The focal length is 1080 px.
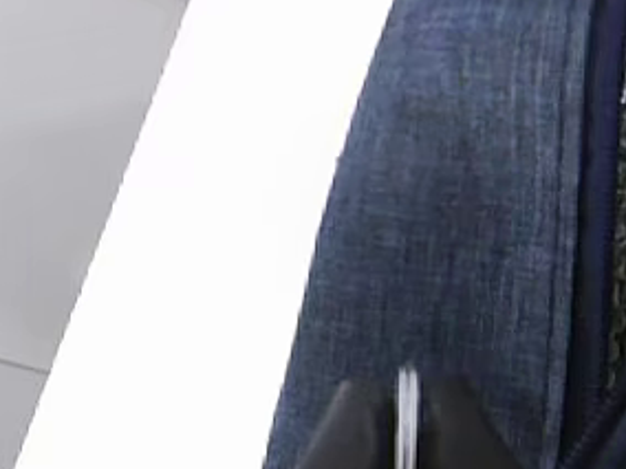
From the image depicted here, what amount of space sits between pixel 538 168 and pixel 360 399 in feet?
0.130

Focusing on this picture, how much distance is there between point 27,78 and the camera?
110.7 cm

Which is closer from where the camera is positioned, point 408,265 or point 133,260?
point 408,265

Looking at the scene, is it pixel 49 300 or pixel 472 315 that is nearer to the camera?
pixel 472 315

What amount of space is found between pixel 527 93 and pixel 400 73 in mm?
22

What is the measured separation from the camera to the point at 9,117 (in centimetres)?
110.5

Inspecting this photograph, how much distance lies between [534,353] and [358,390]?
1.11 inches

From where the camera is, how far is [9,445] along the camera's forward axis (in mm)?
1184

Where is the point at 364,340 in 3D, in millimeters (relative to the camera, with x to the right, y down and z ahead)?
(7, 14, 144)

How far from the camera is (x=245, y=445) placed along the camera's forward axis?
53.6cm

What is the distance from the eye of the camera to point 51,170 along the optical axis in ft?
3.725

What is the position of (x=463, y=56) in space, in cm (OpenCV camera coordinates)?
(1.9, -2.3, 13.8)

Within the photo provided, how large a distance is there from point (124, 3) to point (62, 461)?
585 mm

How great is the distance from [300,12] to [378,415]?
0.569m

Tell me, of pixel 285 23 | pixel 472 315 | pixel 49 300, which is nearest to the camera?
pixel 472 315

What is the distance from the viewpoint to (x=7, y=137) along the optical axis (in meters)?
1.107

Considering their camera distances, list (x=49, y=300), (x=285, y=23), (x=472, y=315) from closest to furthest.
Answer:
1. (x=472, y=315)
2. (x=285, y=23)
3. (x=49, y=300)

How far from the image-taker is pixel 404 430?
0.102 metres

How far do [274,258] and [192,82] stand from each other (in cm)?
21.3

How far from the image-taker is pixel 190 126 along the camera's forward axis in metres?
0.722

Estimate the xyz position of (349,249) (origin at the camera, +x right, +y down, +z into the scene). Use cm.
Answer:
(0.5, 0.2, 14.6)

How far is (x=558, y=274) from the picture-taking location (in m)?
0.127

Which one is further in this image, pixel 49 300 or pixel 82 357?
pixel 49 300
